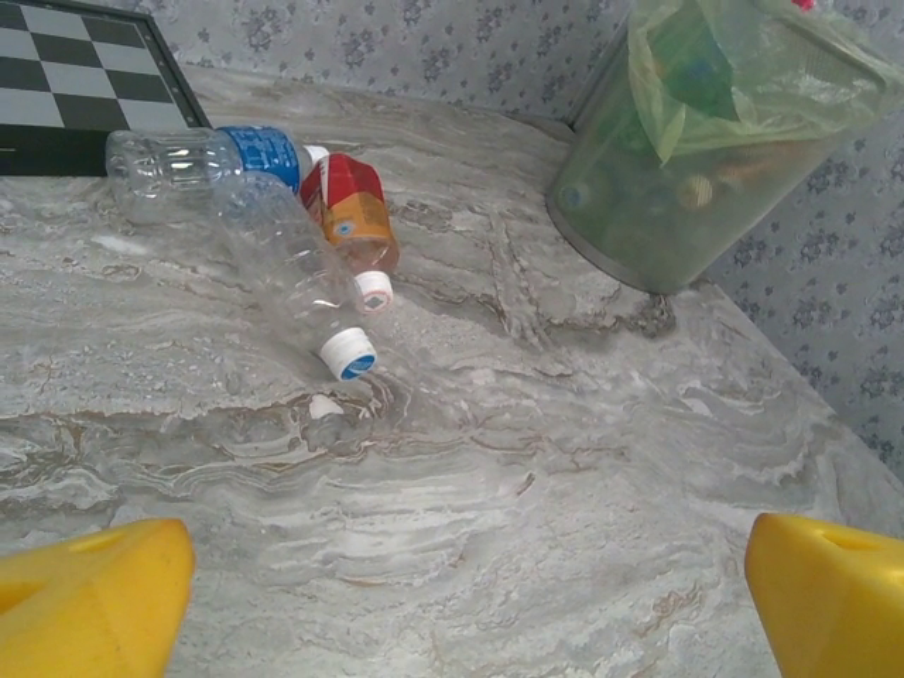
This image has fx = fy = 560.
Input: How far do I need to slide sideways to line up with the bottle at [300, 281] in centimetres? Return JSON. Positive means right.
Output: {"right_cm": -10.2}
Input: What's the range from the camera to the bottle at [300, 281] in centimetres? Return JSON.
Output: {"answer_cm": 34.3}
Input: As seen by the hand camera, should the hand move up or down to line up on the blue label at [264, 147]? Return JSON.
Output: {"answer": "up"}
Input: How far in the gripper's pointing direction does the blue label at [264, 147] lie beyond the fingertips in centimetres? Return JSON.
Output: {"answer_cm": 36.0}
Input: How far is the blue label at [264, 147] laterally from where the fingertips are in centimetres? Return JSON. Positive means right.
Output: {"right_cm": -14.9}
